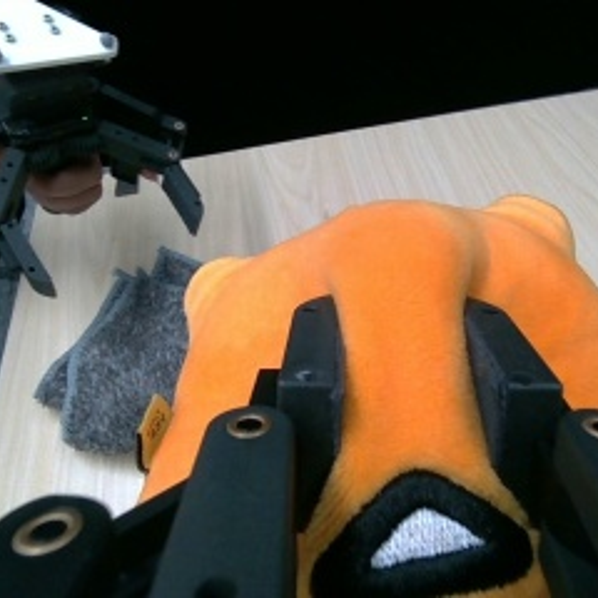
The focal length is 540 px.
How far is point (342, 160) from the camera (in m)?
0.518
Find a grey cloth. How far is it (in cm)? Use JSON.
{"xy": [120, 362], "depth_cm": 33.8}
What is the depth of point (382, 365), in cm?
9.2
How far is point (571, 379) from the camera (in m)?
0.107
